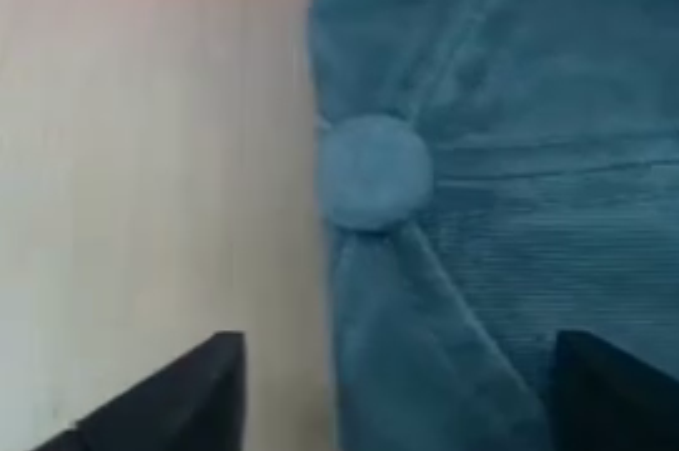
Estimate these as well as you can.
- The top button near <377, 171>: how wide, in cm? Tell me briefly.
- Around 1.6 cm across.
